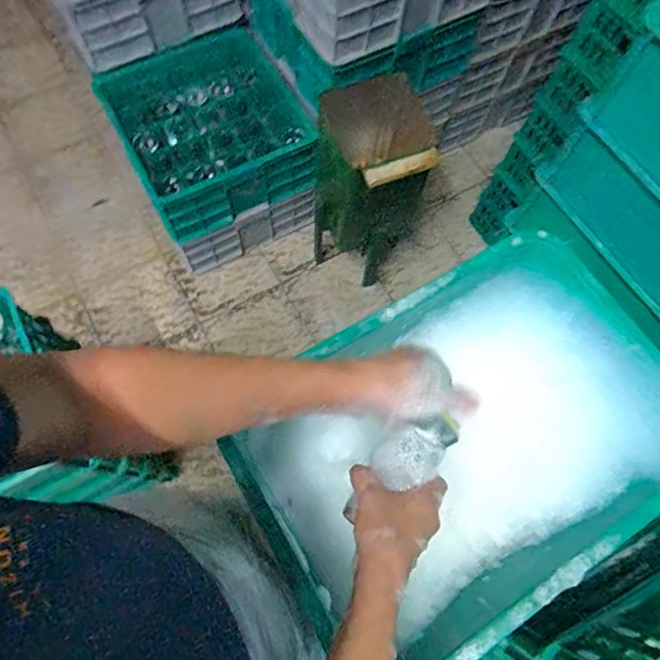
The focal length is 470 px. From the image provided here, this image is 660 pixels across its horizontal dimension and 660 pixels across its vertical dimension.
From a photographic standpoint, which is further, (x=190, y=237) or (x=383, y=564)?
(x=190, y=237)

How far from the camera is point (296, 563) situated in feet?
1.73

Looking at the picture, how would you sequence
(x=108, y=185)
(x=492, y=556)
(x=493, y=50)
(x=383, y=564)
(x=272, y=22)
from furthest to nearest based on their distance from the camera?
(x=108, y=185)
(x=493, y=50)
(x=272, y=22)
(x=492, y=556)
(x=383, y=564)

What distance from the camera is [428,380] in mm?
440

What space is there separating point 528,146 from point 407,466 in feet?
3.83

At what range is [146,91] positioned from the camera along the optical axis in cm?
140.0

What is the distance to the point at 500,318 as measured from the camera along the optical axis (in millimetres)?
683

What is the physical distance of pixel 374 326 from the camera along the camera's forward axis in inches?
23.36

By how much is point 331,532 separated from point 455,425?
0.805 ft

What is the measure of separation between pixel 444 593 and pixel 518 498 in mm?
160

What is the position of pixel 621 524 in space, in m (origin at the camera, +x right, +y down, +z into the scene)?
(0.333, 0.222, 0.539)

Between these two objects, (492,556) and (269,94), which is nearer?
(492,556)

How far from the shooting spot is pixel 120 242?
1637mm

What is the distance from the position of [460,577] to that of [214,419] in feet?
1.39

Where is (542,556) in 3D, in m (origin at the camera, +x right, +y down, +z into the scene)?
(0.253, 0.270, 0.561)

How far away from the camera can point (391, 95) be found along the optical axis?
1399 millimetres

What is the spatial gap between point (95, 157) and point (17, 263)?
501 mm

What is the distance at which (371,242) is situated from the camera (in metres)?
1.58

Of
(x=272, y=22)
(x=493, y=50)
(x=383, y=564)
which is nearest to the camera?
(x=383, y=564)

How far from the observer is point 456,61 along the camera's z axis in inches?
56.71

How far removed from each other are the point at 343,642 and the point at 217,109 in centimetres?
143.0

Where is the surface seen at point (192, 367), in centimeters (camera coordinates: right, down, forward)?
(-11.4, 3.1, 38.9)

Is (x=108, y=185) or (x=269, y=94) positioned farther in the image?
(x=108, y=185)
